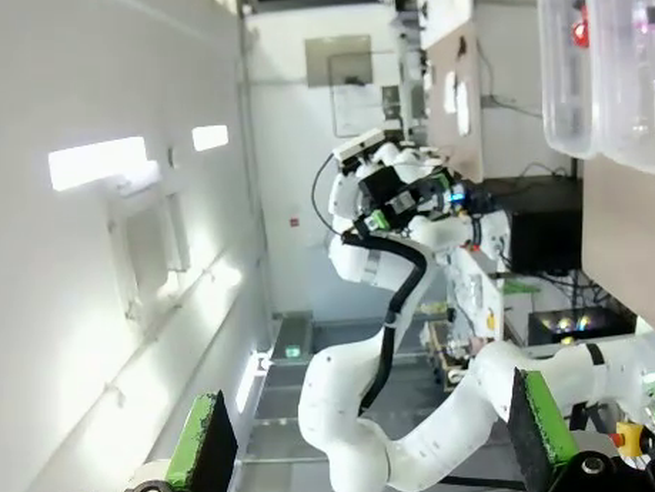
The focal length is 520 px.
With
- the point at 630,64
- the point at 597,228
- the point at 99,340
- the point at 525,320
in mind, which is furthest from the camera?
the point at 525,320

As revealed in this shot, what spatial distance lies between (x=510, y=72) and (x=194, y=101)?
2.70 m

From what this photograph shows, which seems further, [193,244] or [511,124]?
[193,244]

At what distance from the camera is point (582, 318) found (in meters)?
2.33

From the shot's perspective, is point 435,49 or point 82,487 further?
point 435,49

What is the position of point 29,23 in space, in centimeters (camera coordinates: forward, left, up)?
(179.6, 125.4, 94.4)

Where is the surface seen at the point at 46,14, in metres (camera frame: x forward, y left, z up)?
(1.920, 1.251, 1.035)

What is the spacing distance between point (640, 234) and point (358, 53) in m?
5.12

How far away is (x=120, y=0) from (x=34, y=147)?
127.8 centimetres

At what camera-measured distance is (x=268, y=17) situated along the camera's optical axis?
17.484 feet

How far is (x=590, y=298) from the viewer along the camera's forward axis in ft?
8.04

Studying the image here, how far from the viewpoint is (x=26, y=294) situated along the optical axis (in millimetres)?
1747

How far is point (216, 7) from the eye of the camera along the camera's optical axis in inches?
179.24

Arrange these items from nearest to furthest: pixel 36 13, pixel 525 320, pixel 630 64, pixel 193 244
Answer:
pixel 630 64 → pixel 36 13 → pixel 525 320 → pixel 193 244

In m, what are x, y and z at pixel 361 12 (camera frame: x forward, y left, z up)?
(5.318, -0.353, 2.572)

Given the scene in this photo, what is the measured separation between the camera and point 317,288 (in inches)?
236.87

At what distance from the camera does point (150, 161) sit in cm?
305.1

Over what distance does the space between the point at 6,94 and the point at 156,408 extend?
181.5 cm

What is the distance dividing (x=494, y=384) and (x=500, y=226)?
111.4 centimetres

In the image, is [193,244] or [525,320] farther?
[193,244]

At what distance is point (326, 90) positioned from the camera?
5.51 m

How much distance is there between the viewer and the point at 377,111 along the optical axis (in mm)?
5555

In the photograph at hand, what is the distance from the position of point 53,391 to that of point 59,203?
79.3 cm
